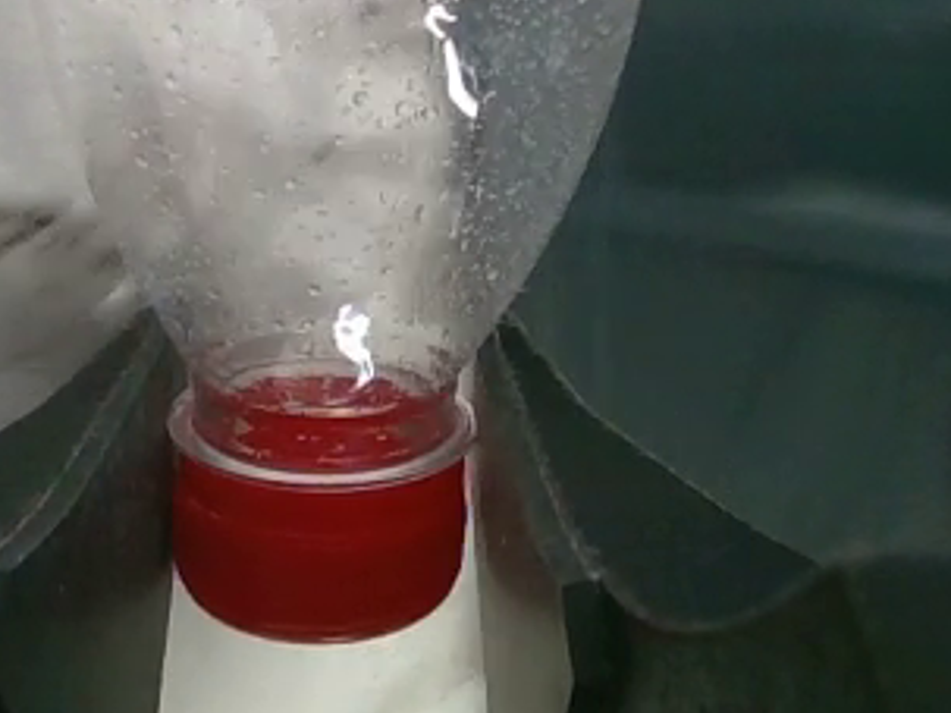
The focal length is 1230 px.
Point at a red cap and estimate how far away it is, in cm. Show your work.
Position in the image: (299, 551)
Edges: (174, 510), (466, 510)
Size in pixels = 466 − 174 = 292 px
Actual size ≈ 2.9 cm
Depth = focal length × actual size ÷ size in pixels = 1230 × 2.9 ÷ 292 = 12.2 cm
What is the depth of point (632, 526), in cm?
8.3
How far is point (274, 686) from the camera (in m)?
0.179
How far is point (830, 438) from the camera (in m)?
0.160
